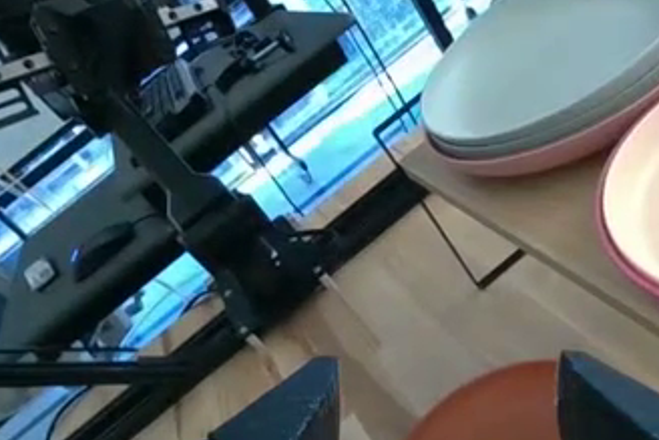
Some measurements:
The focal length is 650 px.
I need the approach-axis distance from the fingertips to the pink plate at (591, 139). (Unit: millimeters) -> Looks like 262 millimeters.
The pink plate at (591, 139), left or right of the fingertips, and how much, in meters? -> About 0.099 meters right.
